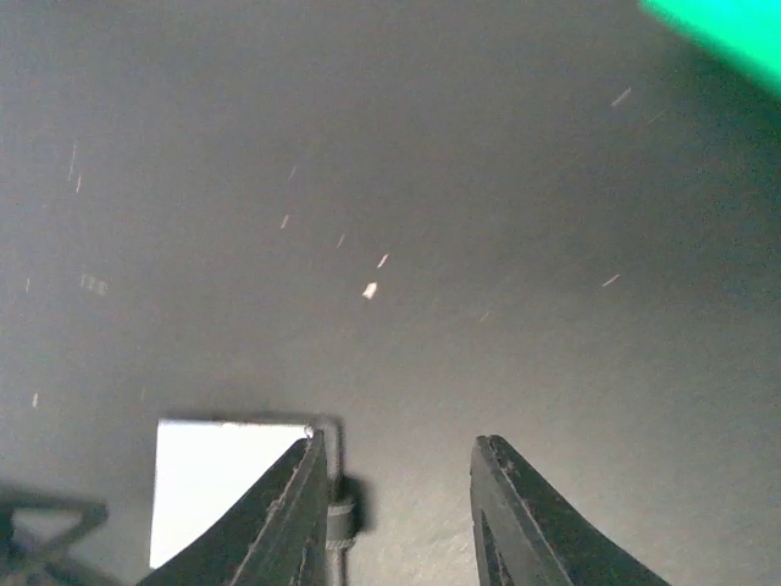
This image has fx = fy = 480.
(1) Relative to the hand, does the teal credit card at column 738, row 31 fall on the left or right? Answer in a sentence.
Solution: The side of the gripper that the teal credit card at column 738, row 31 is on is the right.
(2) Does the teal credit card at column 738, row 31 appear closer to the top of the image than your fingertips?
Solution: Yes.
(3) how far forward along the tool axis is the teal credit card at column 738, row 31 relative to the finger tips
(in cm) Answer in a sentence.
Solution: Looking down the gripper's axis, the fingertips are behind the teal credit card at column 738, row 31 by 12.0 cm.
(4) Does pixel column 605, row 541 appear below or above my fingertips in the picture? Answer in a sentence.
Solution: Pixel column 605, row 541 appears below the fingertips in the picture.
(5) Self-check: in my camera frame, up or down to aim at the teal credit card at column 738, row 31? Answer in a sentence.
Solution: In the wrist camera image, pointing straight at the teal credit card at column 738, row 31 requires the gripper to move up.
